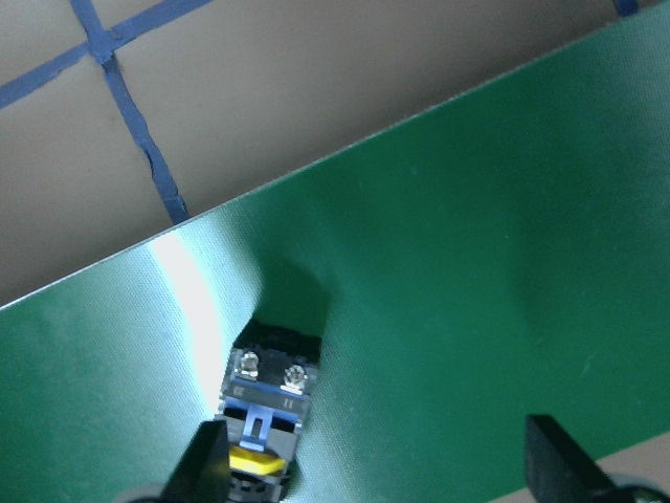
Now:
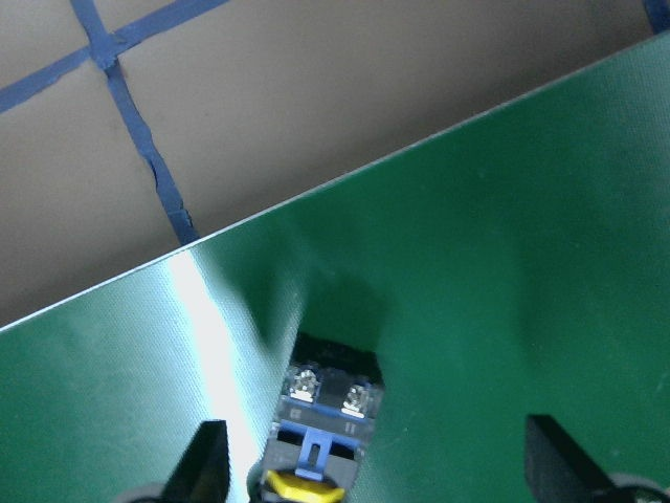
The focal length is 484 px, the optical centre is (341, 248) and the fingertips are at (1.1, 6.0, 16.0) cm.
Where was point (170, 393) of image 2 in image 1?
[135, 376]
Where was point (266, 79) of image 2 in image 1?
[257, 69]
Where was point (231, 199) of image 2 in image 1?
[223, 186]
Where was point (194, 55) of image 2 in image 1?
[187, 48]
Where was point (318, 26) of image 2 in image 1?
[309, 17]
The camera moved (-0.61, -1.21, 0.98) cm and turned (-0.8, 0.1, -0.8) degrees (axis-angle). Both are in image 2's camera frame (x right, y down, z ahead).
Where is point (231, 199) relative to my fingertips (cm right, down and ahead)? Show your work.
Match in image 1: (223, 186)
Lens distortion: small
With the camera's turn undone = (223, 186) rotated by (0.8, -0.1, 0.8) degrees = (223, 177)
Disparity in y = 177 - 199 = -22 px
Pixels from centre = 177 - 248 = -71 px
Depth = (focal length * move down - pixels from centre * move ahead) / disparity = (484 * (-1.21) - (-71) * 0.98) / (-22) = (-585.64 - (-69.58)) / (-22) = -516.06 / (-22) = 23.5 cm
Right of the camera = (x - centre x) * depth / focal length = (231 - 341) * 23.5 / 484 = -5.3 cm
Down from the camera = (y - centre y) * depth / focal length = (199 - 248) * 23.5 / 484 = -2.4 cm
From the fingertips = (right, down, depth) - fingertips = (-5.3, -2.4, 23.5) - (1.1, 6.0, 16.0) = (-6.4, -8.4, 7.5) cm
Between the fingers? no
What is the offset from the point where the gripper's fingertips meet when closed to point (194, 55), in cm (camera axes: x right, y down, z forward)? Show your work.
Match in image 1: (187, 48)
Lens distortion: small
With the camera's turn undone = (187, 48) rotated by (0.8, -0.1, 0.8) degrees = (188, 38)
Disparity in y = 38 - 55 = -17 px
Pixels from centre = 38 - 248 = -210 px
Depth = (focal length * move down - pixels from centre * move ahead) / disparity = (484 * (-1.21) - (-210) * 0.98) / (-17) = (-585.64 - (-205.8)) / (-17) = -379.84 / (-17) = 22.3 cm
Right of the camera = (x - centre x) * depth / focal length = (194 - 341) * 22.3 / 484 = -6.8 cm
Down from the camera = (y - centre y) * depth / focal length = (55 - 248) * 22.3 / 484 = -8.9 cm
From the fingertips = (right, down, depth) - fingertips = (-6.8, -8.9, 22.3) - (1.1, 6.0, 16.0) = (-7.9, -14.9, 6.3) cm
Between the fingers? no
